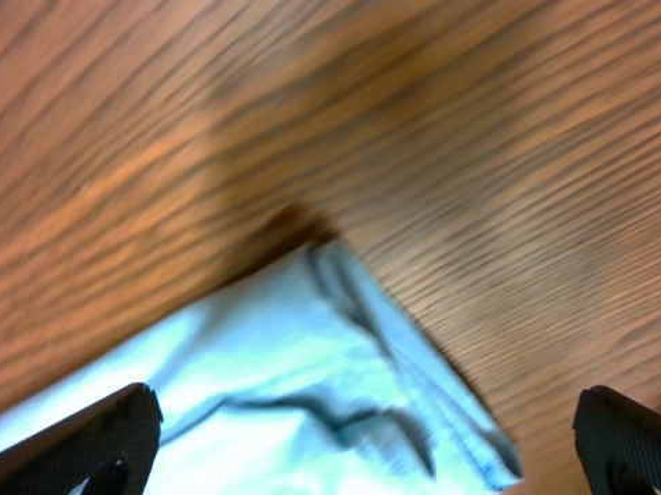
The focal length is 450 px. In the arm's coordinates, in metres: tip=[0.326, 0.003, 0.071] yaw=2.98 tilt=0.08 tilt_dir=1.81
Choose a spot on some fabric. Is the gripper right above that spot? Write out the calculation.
Fabric: at (317, 403)
Going straight down, the gripper lands at: (360, 235)
Gap right in the image ≈ -0.019 m
Gap up in the image ≈ -0.080 m
Image right, in the arm's axes = (cos(yaw), sin(yaw)) = (cos(2.98), sin(2.98)) = (-0.987, 0.161)
Image up, in the arm's axes = (-sin(yaw), cos(yaw)) = (-0.161, -0.987)
Move = gap right * image right + gap up * image up = -0.019 * (-0.987, 0.161) + (-0.080) * (-0.161, -0.987) = (0.032, 0.076) m
Goal = tip + move = (0.326, 0.003) + (0.032, 0.076) = (0.358, 0.079) m
Distance to move = sqrt(0.032^2 + 0.076^2) = 0.082 m
Lined up (within 0.02 m)? 0.082 >= 0.02, so no
